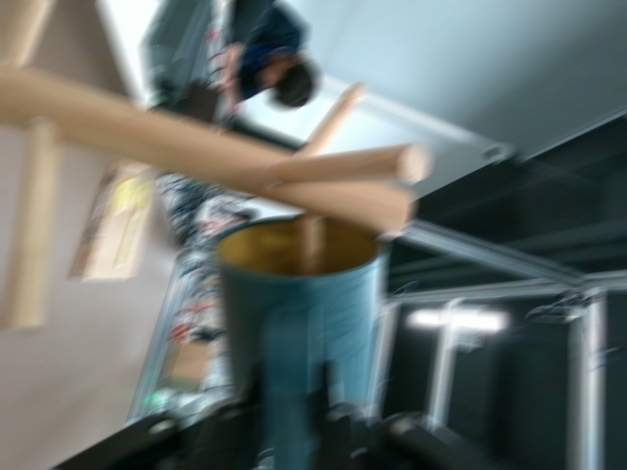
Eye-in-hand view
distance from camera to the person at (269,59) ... 1.7 meters
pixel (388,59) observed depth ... 2.9 meters
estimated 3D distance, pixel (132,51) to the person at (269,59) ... 1.2 meters
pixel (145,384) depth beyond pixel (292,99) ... 0.3 meters
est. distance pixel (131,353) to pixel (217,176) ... 1.4 meters
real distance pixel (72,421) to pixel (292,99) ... 1.4 meters
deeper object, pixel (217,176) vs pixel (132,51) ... Pixel (132,51)
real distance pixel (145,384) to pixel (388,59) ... 2.8 meters
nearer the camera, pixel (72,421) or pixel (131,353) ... Pixel (72,421)
